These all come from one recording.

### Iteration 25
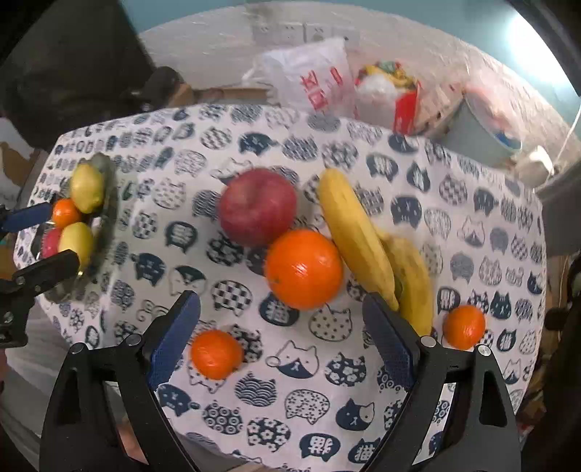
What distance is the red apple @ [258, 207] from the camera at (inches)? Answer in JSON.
{"answer_in": 6.8}
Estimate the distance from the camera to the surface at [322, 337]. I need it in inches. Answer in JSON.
{"answer_in": 7.8}
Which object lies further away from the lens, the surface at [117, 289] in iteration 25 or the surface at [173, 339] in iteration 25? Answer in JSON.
{"answer": "surface at [117, 289] in iteration 25"}

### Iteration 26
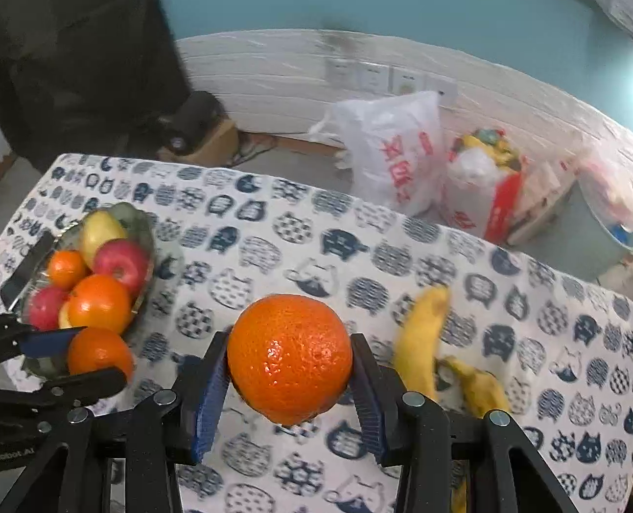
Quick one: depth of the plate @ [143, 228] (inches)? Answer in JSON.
{"answer_in": 11.9}
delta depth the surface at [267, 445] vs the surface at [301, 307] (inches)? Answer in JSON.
{"answer_in": 4.6}
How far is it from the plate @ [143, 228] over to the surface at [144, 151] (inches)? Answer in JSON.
{"answer_in": 26.6}
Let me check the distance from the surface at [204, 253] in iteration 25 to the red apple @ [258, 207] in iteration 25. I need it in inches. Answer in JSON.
{"answer_in": 3.6}
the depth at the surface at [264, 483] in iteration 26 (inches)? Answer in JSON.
{"answer_in": 7.8}
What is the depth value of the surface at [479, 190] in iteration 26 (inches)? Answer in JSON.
{"answer_in": 20.8}
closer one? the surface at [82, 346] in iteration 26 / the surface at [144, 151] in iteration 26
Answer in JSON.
{"answer": "surface at [82, 346] in iteration 26"}
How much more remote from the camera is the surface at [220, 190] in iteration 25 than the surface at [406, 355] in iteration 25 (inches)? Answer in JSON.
{"answer_in": 7.1}
